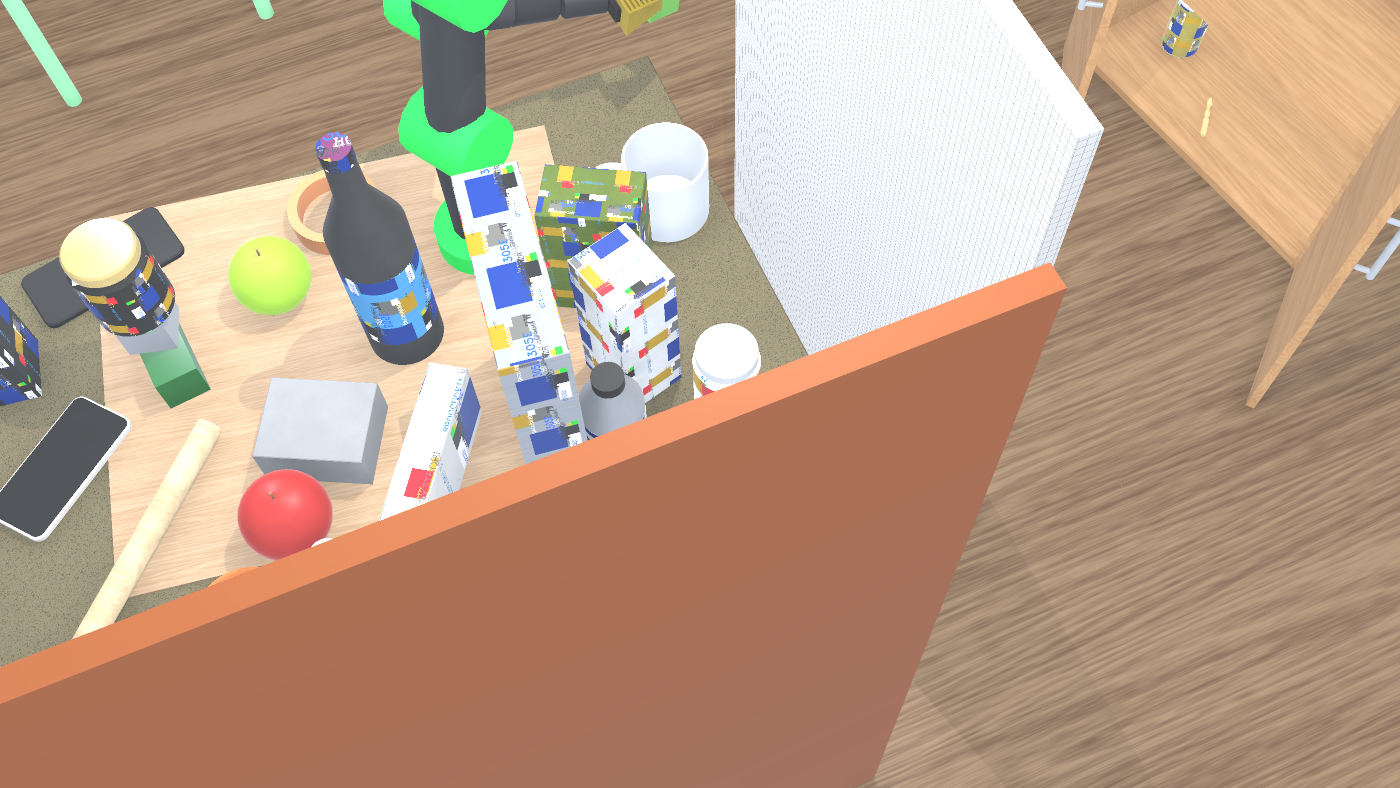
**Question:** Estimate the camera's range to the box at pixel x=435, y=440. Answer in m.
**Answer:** Approximately 1.27 m.

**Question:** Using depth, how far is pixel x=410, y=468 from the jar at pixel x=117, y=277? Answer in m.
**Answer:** About 0.31 m.

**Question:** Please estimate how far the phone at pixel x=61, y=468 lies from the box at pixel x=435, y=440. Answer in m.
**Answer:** The distance is about 0.39 m.

